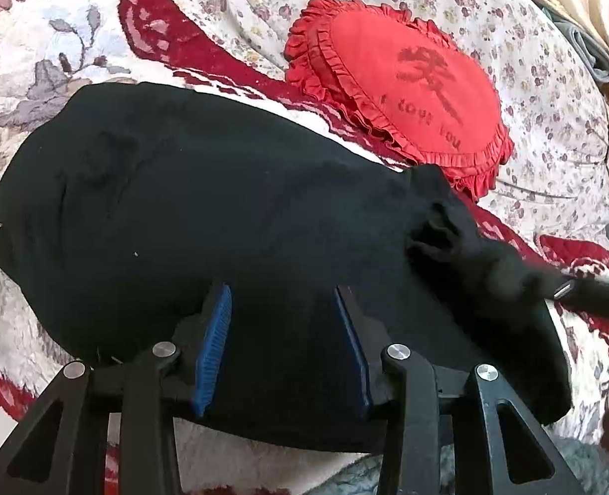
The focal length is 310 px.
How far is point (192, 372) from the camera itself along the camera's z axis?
0.231 feet

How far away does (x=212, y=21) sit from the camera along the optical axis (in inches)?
16.14

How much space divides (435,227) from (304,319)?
11.5cm

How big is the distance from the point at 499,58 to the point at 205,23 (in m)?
0.629

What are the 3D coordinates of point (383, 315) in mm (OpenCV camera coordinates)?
(40, 34, 148)

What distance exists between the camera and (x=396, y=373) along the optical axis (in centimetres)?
7.5

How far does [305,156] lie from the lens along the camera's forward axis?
0.177 meters

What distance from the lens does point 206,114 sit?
0.512 ft

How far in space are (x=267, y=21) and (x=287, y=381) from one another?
1.810 feet

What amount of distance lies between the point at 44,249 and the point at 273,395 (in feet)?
0.361

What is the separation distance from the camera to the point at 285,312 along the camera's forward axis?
0.419 feet

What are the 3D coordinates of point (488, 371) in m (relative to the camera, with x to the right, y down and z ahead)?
(0.052, 0.036, 0.071)

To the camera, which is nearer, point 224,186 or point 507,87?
point 224,186

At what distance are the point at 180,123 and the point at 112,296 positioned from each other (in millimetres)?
98

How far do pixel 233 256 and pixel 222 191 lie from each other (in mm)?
33

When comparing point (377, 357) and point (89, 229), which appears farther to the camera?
point (89, 229)

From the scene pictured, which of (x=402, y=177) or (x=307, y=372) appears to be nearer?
(x=307, y=372)

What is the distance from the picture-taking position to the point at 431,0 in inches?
17.38

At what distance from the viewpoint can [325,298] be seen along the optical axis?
0.451 feet

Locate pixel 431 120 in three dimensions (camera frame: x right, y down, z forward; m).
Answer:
(0.174, -0.165, 0.363)

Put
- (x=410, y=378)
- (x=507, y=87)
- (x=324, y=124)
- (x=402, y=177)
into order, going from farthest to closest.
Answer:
(x=507, y=87), (x=324, y=124), (x=402, y=177), (x=410, y=378)

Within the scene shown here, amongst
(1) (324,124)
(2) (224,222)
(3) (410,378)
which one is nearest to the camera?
(3) (410,378)

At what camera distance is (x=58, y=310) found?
0.087 metres
